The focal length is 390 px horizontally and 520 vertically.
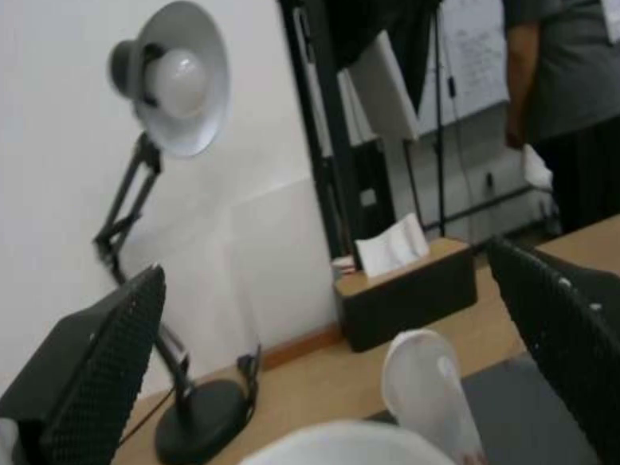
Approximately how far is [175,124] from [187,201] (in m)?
0.316

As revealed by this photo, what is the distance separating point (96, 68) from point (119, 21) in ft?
0.234

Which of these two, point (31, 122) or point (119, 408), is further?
point (31, 122)

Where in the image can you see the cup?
(429,392)

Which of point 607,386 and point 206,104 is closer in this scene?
point 607,386

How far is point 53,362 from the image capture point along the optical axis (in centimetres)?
7.8

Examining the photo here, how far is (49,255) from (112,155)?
18.9 cm

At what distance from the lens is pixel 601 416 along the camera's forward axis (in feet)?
0.268

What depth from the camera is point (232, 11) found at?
658 millimetres

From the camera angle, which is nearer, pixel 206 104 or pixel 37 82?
pixel 206 104

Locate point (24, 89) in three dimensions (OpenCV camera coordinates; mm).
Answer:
(-496, -186, 641)

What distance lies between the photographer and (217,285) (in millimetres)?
740

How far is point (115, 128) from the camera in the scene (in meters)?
0.669

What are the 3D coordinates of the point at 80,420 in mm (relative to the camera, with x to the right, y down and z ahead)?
(-46, 28, 74)

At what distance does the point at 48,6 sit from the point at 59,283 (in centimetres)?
36.9

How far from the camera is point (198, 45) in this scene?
394mm

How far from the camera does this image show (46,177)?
0.670 m

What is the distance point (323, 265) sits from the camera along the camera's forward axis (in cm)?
73.4
